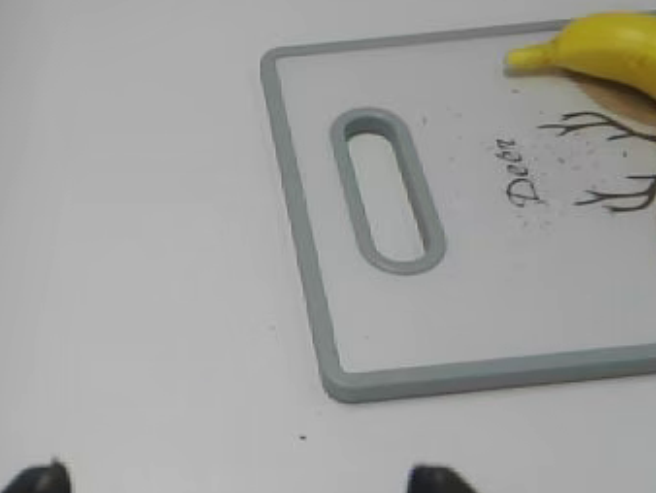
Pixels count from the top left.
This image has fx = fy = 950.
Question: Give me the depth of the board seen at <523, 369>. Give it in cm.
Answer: 39.4 cm

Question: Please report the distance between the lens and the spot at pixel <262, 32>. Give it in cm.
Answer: 55.1 cm

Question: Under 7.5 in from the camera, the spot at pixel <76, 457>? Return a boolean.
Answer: false

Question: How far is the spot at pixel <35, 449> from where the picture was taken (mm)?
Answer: 364 mm

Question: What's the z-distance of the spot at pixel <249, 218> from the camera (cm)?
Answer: 45.3 cm

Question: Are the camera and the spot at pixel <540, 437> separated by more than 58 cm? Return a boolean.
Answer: false

